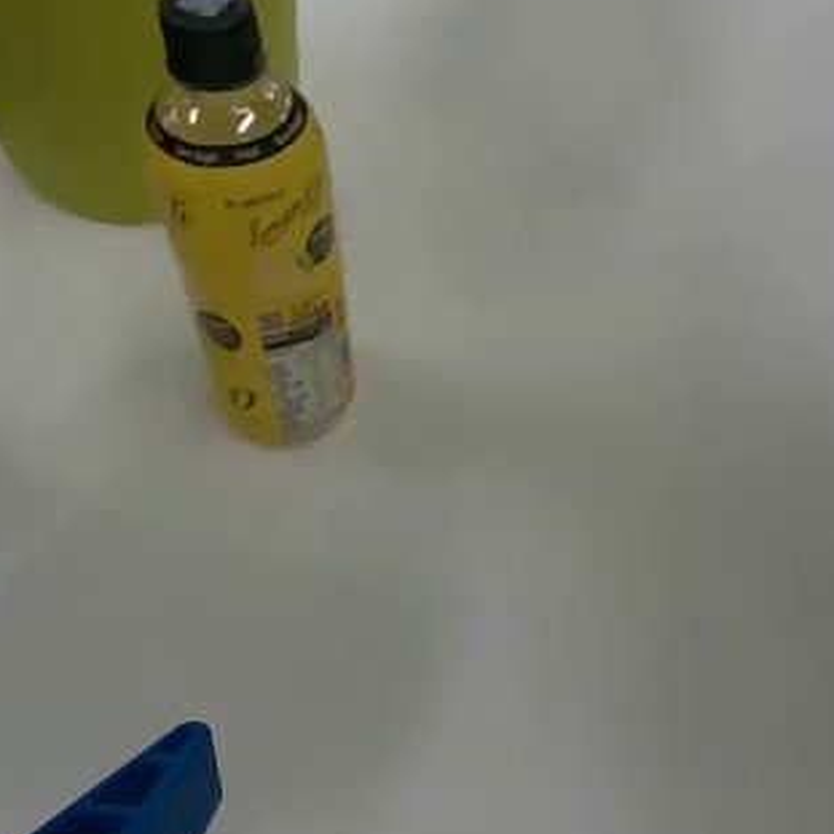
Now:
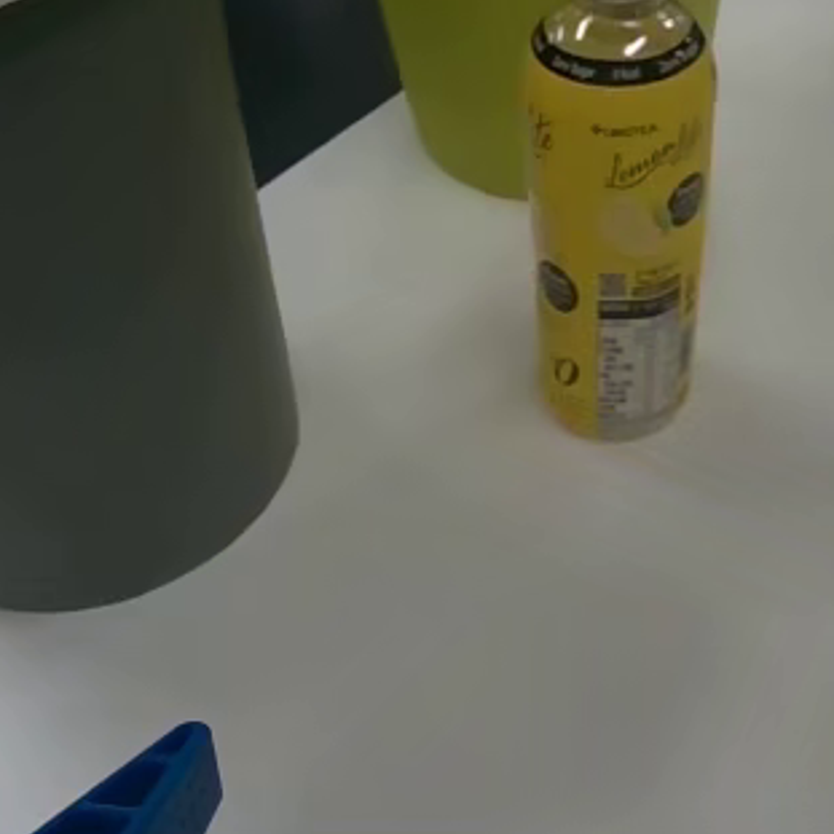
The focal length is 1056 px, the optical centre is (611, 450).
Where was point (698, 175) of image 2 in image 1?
[326, 217]
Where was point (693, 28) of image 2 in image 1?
[294, 98]
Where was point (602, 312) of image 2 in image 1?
[266, 345]
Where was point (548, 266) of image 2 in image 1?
[206, 315]
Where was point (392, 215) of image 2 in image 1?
[16, 264]
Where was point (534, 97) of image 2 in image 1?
[164, 181]
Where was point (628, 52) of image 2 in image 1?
[242, 130]
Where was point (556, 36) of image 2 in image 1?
[170, 121]
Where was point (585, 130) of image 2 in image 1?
[220, 205]
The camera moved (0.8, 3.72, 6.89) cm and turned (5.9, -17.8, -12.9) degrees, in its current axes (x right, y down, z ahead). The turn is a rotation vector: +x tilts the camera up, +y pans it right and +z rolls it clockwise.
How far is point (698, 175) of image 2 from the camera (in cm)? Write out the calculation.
In image 1: (326, 217)
Lens distortion: small
Corrected for the turn = (326, 217) rotated by (-5.9, 17.8, 12.9) degrees = (705, 315)
Parallax in y = 315 − 175 = 140 px
Pixels from centre = 315 − 450 = -135 px
Depth = (focal length × move down − pixels from centre × move ahead) / parallax = (1056 × 3.72 − (-135) × 6.89) / 140 = (3928.32 − (-930.15)) / 140 = 4858.47 / 140 = 34.7 cm
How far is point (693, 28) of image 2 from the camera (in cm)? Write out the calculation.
In image 1: (294, 98)
Lens distortion: small
Corrected for the turn = (294, 98) rotated by (-5.9, 17.8, 12.9) degrees = (701, 202)
Parallax in y = 202 − 28 = 174 px
Pixels from centre = 202 − 450 = -248 px
Depth = (focal length × move down − pixels from centre × move ahead) / parallax = (1056 × 3.72 − (-248) × 6.89) / 174 = (3928.32 − (-1708.72)) / 174 = 5637.04 / 174 = 32.4 cm
